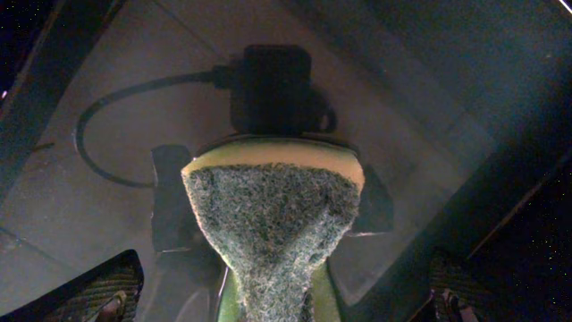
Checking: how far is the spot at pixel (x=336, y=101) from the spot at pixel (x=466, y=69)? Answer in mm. approx. 47 millimetres
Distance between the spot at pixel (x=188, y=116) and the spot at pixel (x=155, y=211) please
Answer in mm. approx. 38 millimetres
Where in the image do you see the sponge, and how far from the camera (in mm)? (x=272, y=223), 79 millimetres
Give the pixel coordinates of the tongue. tongue not found
